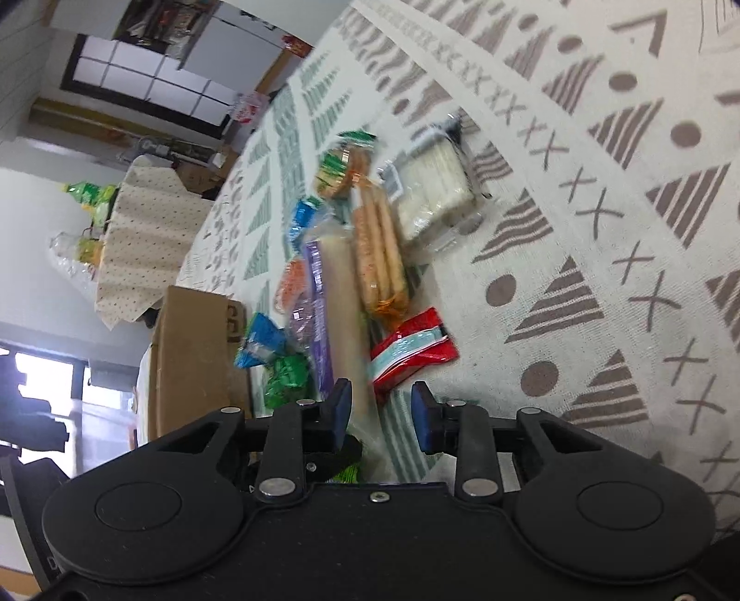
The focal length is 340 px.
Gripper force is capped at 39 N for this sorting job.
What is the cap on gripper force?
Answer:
39 N
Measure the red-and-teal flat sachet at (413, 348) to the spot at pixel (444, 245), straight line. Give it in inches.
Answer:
2.3 in
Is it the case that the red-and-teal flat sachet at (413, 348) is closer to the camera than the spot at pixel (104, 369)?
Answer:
yes
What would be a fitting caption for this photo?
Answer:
A black gripper hovers over a group of wrapped snacks on a patterned cloth.
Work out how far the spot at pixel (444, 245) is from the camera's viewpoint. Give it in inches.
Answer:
7.2 in
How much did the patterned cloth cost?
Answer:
Can't tell from the photo
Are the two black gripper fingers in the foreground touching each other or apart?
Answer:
Apart
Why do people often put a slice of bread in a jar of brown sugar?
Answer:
The bread's moisture keeps the sugar from going hard.
